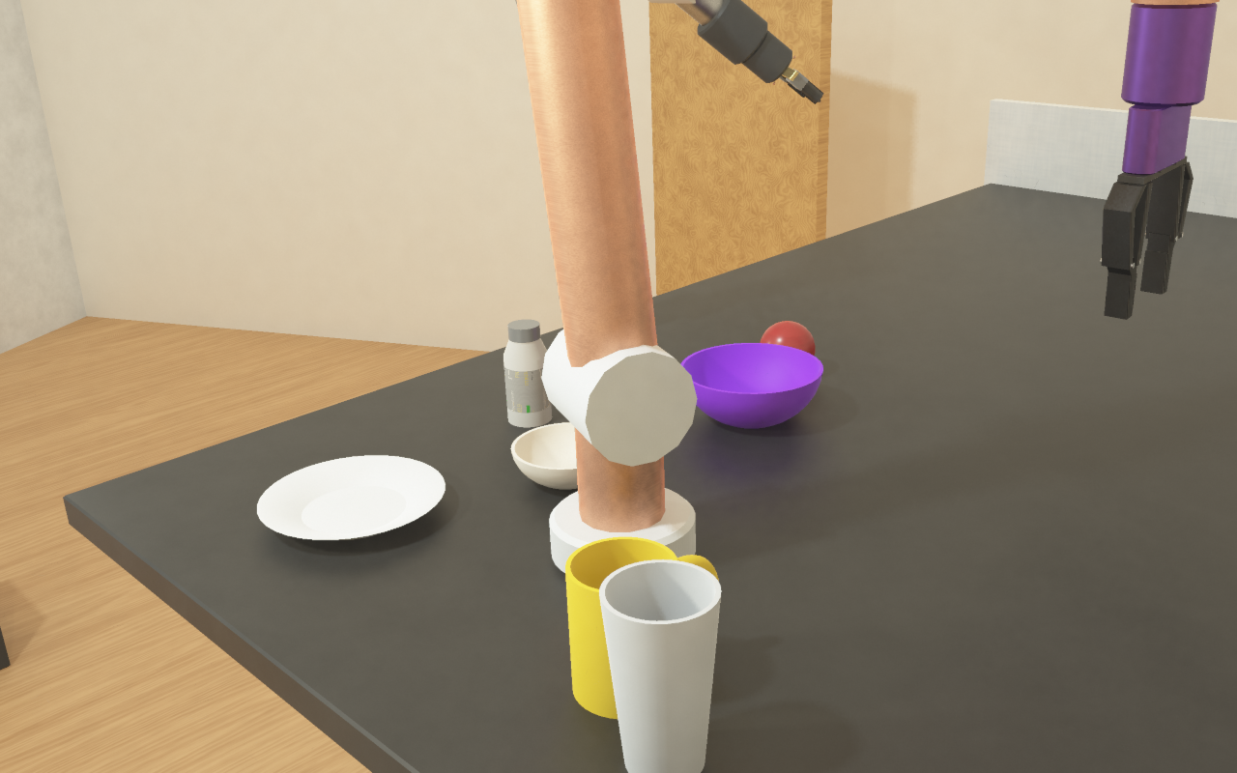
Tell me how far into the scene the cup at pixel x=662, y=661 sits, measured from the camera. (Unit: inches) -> 24.9 inches
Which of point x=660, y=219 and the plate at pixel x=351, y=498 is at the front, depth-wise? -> the plate at pixel x=351, y=498
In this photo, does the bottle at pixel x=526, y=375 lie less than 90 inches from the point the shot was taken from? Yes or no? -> yes
